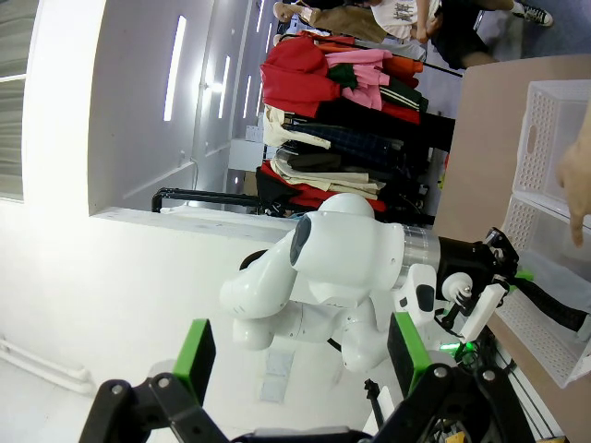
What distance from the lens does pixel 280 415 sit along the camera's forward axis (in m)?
2.331

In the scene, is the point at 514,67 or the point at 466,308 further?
the point at 514,67

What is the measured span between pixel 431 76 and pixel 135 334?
339.0 cm

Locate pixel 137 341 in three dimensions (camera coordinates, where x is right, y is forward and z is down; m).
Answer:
(-1.098, 2.035, 0.782)

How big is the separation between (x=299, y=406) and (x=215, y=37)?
4.204m

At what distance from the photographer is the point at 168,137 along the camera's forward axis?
118.82 inches

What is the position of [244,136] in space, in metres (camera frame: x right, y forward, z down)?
(-1.016, 6.265, -1.764)

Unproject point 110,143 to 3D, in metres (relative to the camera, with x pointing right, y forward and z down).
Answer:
(-1.272, 1.995, -0.573)

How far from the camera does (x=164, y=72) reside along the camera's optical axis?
2.642 metres

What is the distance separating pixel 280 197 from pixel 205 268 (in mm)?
625

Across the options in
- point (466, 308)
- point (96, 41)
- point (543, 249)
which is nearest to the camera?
point (466, 308)

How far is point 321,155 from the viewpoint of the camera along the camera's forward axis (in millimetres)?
1898

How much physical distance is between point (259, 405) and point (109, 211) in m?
1.766

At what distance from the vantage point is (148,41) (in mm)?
2181

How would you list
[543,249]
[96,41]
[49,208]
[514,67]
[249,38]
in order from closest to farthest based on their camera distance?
[543,249] → [514,67] → [96,41] → [49,208] → [249,38]

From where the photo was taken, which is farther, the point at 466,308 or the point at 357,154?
the point at 357,154

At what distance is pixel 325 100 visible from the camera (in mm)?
1718

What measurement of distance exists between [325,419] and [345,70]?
249.4cm

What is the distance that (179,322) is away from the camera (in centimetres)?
200.3

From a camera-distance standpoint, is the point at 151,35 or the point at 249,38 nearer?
the point at 151,35

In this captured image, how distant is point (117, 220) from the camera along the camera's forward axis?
1839 millimetres

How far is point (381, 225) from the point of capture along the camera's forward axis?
0.392 meters

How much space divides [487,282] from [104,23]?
2.271 metres
